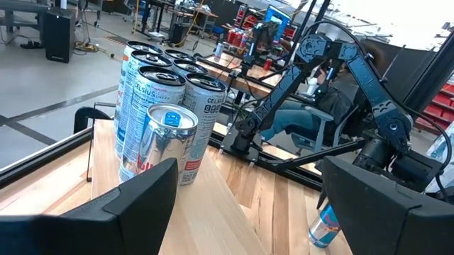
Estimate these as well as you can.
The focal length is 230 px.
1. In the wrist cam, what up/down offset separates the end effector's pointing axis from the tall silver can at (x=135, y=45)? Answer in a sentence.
Move 2.2 in up.
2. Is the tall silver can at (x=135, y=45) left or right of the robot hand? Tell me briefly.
The tall silver can at (x=135, y=45)? left.
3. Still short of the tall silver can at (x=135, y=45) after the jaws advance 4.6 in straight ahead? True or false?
True.
